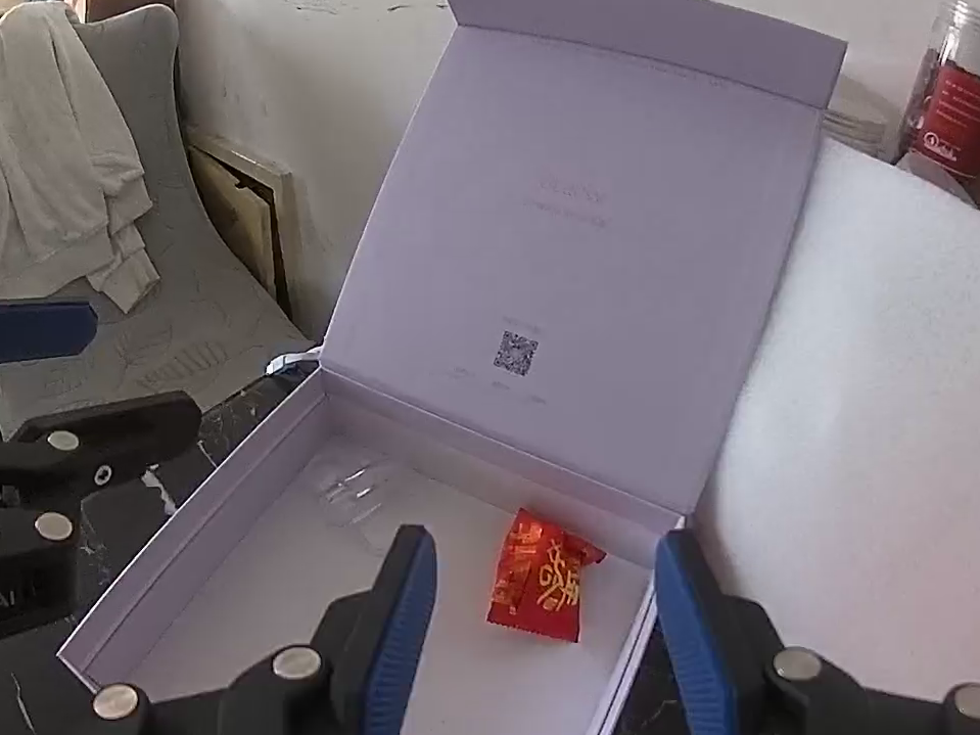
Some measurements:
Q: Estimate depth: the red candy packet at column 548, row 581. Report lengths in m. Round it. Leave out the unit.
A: 0.30
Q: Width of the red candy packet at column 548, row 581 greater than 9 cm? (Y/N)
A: N.
